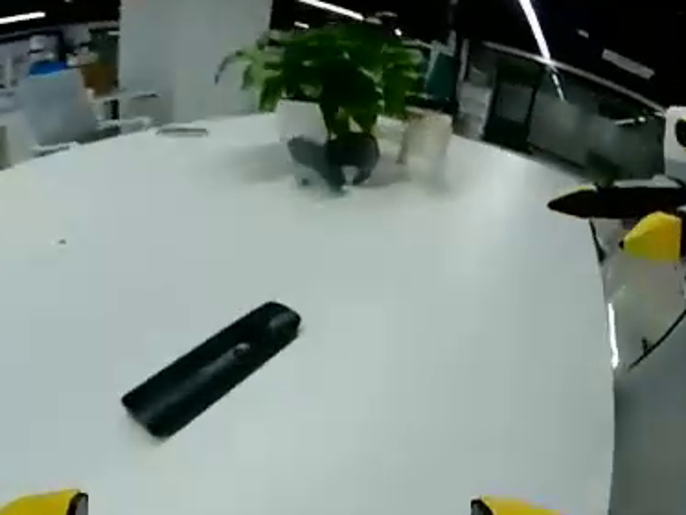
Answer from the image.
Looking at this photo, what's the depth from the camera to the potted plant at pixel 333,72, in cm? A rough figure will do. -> Estimated at 62 cm.
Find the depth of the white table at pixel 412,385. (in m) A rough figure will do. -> Maybe 0.27 m.
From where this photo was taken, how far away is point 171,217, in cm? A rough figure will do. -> Maybe 47 cm.
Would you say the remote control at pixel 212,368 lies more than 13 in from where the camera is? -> No
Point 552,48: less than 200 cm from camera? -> No
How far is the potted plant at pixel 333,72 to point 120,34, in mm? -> Close to 3122 mm.
